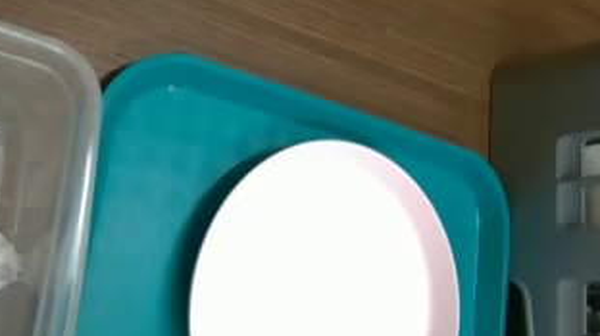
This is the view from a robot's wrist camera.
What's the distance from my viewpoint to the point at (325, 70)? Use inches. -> It's roughly 15.7 inches from the lens.
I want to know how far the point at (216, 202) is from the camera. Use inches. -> The point at (216, 202) sits about 13.4 inches away.
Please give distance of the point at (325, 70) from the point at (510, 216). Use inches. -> Just about 6.9 inches.
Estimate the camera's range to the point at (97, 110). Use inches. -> Looks like 8.1 inches.
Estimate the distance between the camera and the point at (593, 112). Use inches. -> Roughly 16.7 inches.
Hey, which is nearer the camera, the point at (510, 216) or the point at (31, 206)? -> The point at (31, 206), it seems.
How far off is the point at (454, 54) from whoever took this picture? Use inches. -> Approximately 18.6 inches.
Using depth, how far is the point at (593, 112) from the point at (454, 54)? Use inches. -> approx 4.1 inches
